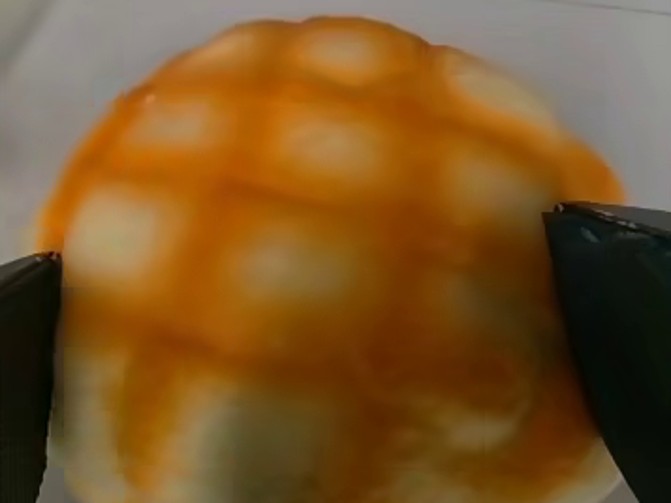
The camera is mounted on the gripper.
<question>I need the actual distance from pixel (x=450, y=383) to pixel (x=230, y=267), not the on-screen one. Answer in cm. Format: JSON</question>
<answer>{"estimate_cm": 2.6}</answer>
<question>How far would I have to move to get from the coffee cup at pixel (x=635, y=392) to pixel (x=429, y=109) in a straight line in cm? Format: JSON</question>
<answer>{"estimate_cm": null}</answer>
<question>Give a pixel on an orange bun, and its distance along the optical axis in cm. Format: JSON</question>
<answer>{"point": [320, 312], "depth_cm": 7.9}</answer>
